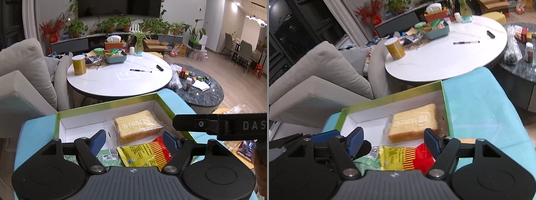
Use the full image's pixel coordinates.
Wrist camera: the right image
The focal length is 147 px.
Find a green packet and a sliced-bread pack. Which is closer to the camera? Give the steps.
Green packet: pixel (366, 161), depth ≈ 25.5 cm
Sliced-bread pack: pixel (413, 122), depth ≈ 29.2 cm
Depths: 25.5 < 29.2
Closer: green packet
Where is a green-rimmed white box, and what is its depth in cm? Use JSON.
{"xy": [392, 98], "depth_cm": 33.5}
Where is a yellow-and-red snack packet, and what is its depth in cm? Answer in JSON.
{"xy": [400, 155], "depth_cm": 23.7}
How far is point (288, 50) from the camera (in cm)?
119.4
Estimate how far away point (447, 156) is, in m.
0.070
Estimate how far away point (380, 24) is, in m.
2.063
